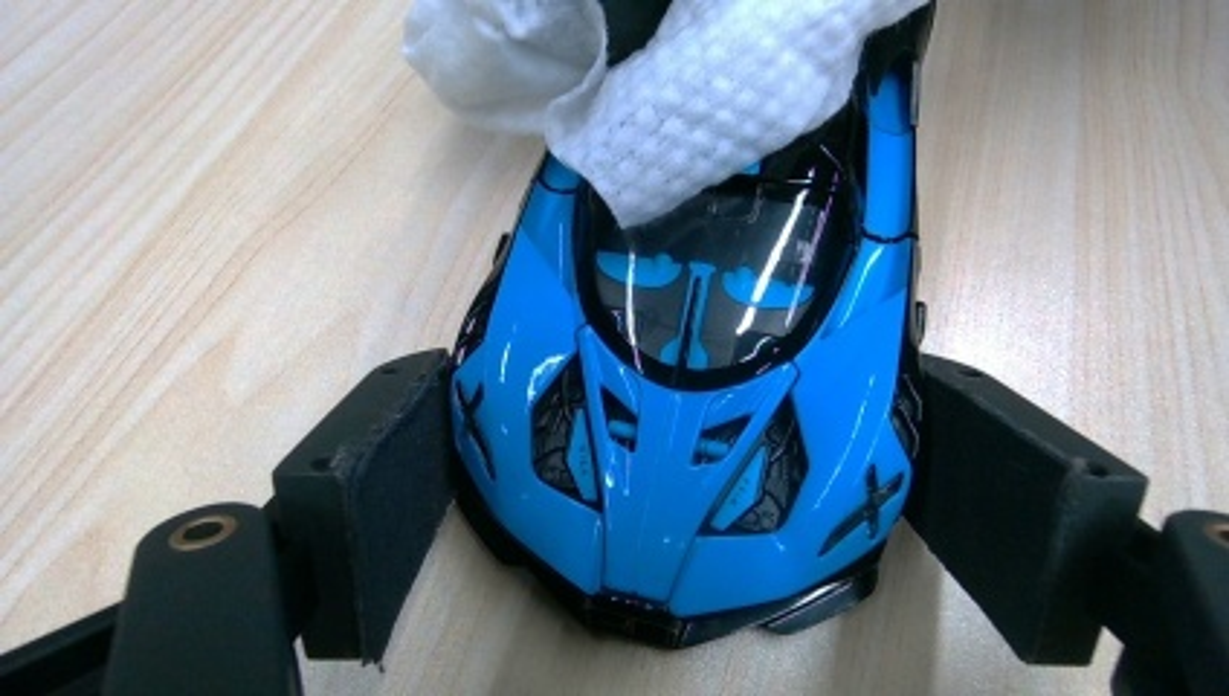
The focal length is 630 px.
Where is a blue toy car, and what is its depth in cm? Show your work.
Position in the image: (688, 404)
Edges: (467, 318), (919, 328)
Size in pixels = √((919 − 467)² + (328 − 318)²) = 452 px
Actual size ≈ 6.1 cm
Distance = focal length × actual size ÷ size in pixels = 630 × 6.1 ÷ 452 = 8.5 cm
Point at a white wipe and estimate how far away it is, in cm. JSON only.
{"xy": [734, 79], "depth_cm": 8.4}
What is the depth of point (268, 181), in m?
0.143
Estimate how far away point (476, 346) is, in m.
0.085
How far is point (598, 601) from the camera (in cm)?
7.6
